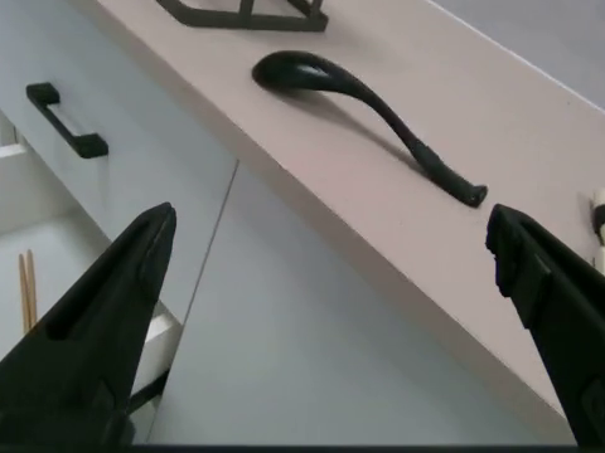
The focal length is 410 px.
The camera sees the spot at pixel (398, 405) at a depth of 23.2 cm.
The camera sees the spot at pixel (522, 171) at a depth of 32.9 cm.
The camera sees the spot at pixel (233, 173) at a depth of 25.4 cm.
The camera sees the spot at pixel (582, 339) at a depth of 8.0 cm.
